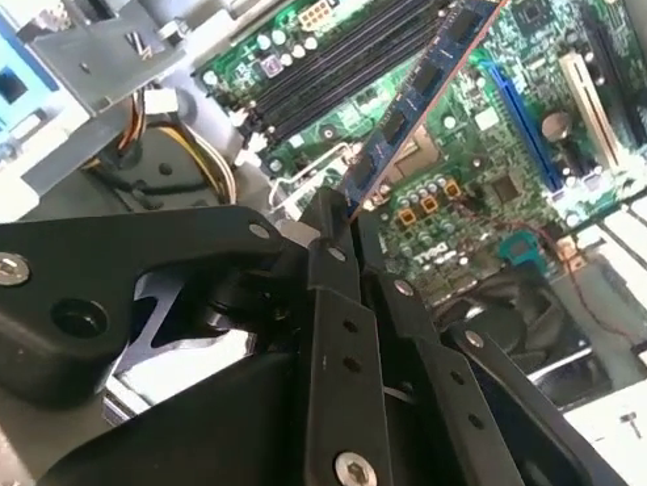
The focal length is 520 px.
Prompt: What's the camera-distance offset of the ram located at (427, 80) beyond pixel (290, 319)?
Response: 0.043 metres

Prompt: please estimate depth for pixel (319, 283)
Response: 0.102 metres

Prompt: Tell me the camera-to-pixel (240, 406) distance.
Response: 0.074 metres

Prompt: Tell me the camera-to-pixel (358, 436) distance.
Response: 0.068 metres

